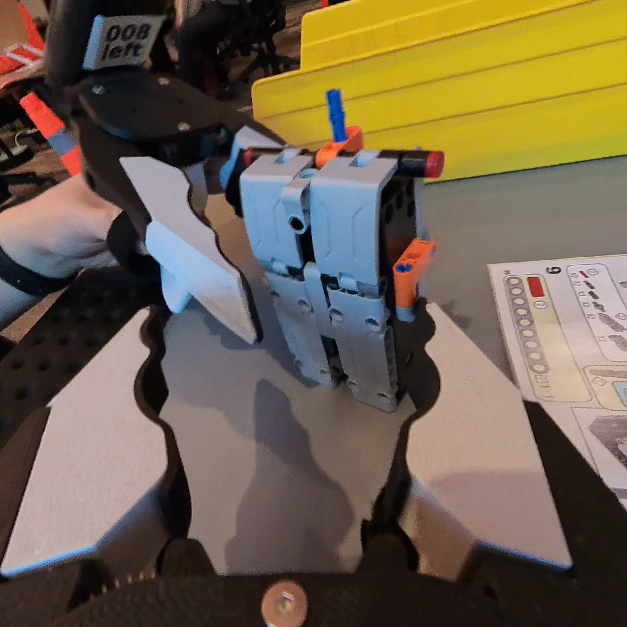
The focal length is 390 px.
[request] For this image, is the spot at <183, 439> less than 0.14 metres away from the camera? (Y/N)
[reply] N
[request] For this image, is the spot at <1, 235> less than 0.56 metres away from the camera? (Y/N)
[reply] Y
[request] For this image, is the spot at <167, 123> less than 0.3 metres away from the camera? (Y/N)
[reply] Y
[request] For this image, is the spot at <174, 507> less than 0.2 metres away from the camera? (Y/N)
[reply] Y
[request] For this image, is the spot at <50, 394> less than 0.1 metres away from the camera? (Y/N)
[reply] N
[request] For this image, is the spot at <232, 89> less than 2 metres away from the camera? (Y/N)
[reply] N
